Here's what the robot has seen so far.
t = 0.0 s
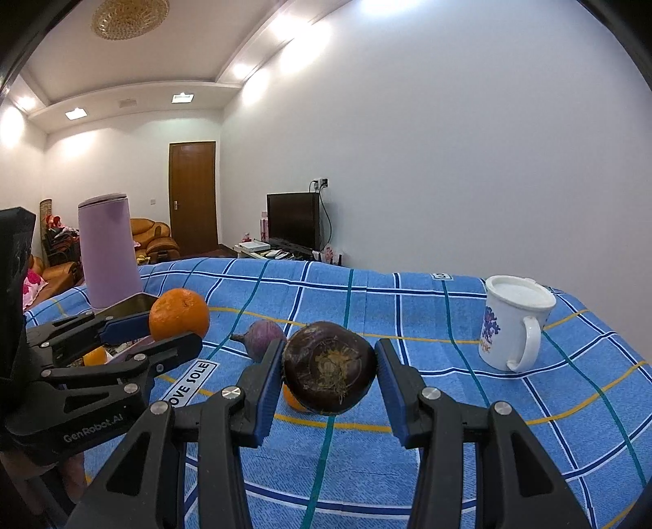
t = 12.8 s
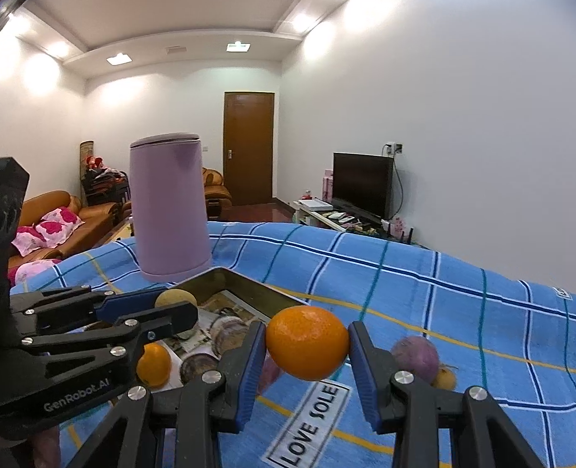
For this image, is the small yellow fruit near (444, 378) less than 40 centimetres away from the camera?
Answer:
yes
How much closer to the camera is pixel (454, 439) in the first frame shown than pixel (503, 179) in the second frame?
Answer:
86.3 centimetres
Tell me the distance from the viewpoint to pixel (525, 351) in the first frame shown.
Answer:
18.8 centimetres
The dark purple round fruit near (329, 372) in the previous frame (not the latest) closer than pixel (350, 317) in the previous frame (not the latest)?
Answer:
yes
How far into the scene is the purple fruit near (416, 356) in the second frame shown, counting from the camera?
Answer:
17.2 centimetres
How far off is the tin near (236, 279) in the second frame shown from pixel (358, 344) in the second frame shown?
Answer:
23.3 centimetres
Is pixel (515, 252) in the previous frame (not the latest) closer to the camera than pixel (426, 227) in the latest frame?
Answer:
yes
